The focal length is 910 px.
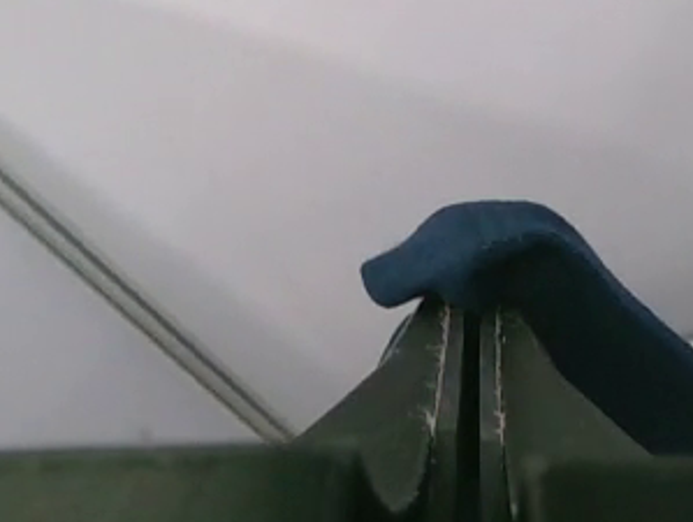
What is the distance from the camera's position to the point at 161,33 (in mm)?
740

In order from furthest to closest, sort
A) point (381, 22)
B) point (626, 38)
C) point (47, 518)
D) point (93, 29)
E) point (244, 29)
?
point (93, 29), point (244, 29), point (381, 22), point (626, 38), point (47, 518)

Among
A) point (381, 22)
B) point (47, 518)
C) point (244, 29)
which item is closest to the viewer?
point (47, 518)

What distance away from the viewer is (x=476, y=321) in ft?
0.41

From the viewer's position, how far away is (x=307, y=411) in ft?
3.77

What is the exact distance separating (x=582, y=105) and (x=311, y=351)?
51.3cm

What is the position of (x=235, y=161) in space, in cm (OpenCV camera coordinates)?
(-9.6, -8.9, 82.4)

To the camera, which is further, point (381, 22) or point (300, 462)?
point (381, 22)

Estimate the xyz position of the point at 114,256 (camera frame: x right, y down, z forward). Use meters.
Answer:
(-0.251, -0.007, 1.057)

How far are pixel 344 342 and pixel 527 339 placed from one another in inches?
34.50

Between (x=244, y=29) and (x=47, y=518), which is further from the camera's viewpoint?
(x=244, y=29)

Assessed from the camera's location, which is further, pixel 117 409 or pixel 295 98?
pixel 117 409

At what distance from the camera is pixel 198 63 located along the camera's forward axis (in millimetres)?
747

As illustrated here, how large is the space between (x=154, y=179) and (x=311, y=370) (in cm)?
29.4

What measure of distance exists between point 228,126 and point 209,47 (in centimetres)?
8.4

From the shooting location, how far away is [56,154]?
37.23 inches

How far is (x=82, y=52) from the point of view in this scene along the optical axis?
0.80 metres

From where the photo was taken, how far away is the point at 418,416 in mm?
91

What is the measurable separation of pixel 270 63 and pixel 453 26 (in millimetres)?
169

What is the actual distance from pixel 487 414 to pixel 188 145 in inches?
30.30

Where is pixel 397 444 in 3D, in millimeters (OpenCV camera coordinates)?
(5, 16, 83)

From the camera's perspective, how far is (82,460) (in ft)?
0.12

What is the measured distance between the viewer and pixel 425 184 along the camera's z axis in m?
0.74
